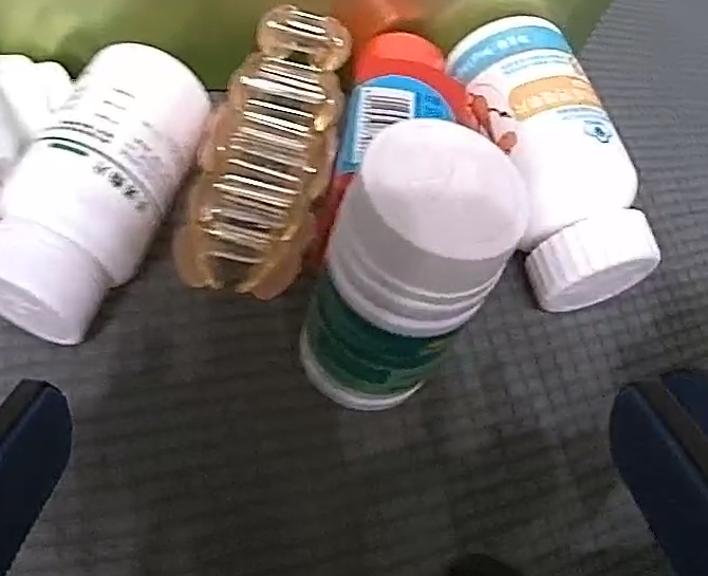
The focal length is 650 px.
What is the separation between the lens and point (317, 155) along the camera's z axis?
18.3 cm

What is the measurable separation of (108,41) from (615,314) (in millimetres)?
200

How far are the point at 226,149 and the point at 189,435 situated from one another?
80 mm

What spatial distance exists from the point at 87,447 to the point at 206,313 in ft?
0.17

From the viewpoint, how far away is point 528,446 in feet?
0.62

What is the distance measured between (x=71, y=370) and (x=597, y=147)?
0.17 meters

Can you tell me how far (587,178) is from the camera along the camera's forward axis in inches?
7.38

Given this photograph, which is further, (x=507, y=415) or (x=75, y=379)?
(x=507, y=415)

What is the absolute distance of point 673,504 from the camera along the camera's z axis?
88 mm

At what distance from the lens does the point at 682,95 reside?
0.983ft

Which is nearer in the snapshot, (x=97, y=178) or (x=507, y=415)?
(x=97, y=178)

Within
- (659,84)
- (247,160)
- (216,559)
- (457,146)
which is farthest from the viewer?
(659,84)

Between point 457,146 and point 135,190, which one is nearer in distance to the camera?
point 457,146

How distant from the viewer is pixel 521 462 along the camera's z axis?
0.19 meters

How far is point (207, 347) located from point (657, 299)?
16.5 centimetres

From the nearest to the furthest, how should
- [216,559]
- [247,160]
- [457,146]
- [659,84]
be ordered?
1. [457,146]
2. [216,559]
3. [247,160]
4. [659,84]

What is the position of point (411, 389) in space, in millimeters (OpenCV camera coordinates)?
(16, 29, 181)

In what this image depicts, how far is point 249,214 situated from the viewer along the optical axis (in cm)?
16.7

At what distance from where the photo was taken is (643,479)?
3.90 inches

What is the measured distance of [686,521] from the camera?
0.08 metres

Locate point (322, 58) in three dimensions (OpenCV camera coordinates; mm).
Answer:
(-10, -71, 192)

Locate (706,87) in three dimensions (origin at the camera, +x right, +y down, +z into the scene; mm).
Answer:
(198, -106, 312)

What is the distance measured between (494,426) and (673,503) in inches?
4.03
